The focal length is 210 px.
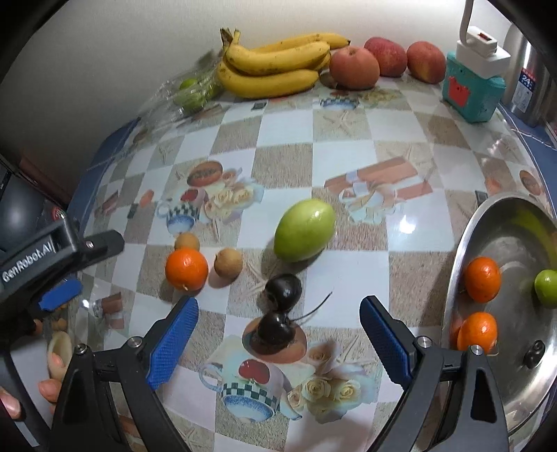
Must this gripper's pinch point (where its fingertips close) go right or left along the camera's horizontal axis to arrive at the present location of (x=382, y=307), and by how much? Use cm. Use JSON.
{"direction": "right", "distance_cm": 5.2}

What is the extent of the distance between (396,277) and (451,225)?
0.076 metres

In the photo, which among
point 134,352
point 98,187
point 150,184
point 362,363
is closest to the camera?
point 134,352

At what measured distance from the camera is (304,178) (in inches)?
8.03

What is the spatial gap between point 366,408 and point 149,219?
12.46 inches

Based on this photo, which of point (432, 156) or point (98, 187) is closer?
point (432, 156)

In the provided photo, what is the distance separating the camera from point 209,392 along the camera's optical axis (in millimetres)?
150

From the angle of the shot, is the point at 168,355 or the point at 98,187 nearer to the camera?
the point at 168,355

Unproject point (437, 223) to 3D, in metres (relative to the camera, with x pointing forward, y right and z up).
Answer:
(0.151, 0.142, 0.014)

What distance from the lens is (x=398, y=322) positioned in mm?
82

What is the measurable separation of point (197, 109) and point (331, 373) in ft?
1.403

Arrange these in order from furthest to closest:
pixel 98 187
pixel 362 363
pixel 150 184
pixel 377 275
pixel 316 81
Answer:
pixel 98 187, pixel 150 184, pixel 316 81, pixel 377 275, pixel 362 363

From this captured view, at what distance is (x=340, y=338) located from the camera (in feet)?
0.475

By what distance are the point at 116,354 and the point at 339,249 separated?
0.165 m

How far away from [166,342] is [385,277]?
0.504 feet

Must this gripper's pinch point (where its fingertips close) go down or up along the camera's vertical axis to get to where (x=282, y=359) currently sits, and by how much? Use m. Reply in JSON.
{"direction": "down", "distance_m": 0.059}

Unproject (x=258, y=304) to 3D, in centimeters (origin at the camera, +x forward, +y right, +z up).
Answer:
(17.2, -1.6, -5.4)

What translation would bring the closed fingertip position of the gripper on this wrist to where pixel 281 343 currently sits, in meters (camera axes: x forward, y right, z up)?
(0.012, 0.002, -0.039)

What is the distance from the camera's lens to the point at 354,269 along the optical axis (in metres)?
0.161

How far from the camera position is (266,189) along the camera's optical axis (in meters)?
0.211

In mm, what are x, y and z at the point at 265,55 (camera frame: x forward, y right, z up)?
(224, -18, 266)

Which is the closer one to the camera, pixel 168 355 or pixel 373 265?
pixel 168 355

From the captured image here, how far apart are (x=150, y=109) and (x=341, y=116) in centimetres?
35.8

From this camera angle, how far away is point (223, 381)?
5.99 inches

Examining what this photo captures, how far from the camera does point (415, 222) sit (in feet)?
0.518

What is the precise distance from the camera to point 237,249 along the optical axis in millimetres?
197

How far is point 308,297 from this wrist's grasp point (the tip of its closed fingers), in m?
0.043
